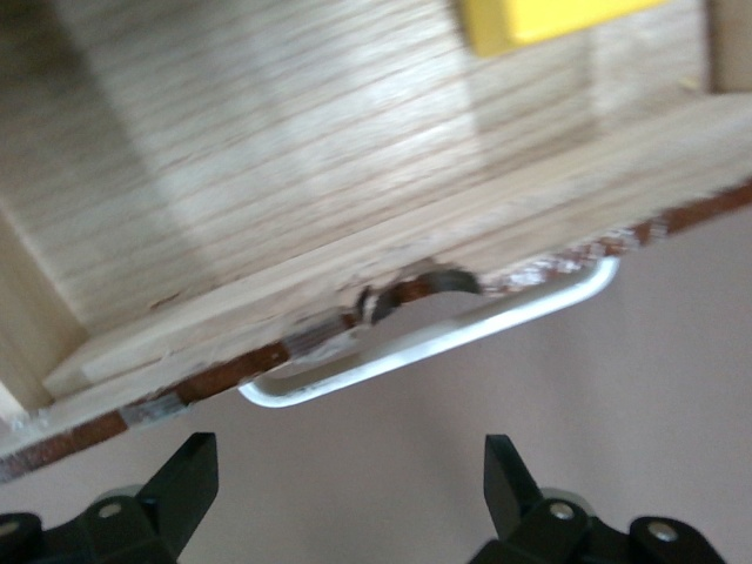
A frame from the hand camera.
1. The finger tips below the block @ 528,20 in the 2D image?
yes
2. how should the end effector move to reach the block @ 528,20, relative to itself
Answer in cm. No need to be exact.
right 5, up 14, back 2
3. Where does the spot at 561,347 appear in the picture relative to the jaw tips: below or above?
above
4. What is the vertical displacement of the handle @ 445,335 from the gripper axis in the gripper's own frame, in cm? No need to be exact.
up 4
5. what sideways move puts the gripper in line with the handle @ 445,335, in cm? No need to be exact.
right 4
